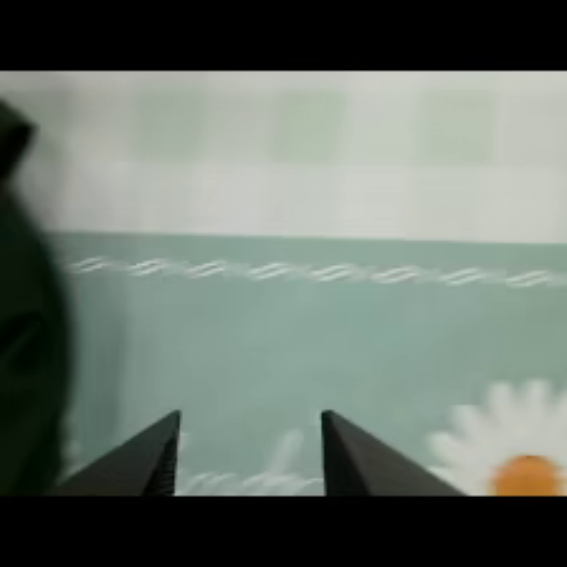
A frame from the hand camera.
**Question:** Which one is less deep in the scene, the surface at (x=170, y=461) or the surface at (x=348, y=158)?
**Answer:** surface at (x=170, y=461)

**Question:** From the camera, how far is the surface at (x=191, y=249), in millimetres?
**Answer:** 342

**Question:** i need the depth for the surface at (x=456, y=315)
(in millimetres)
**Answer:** 326

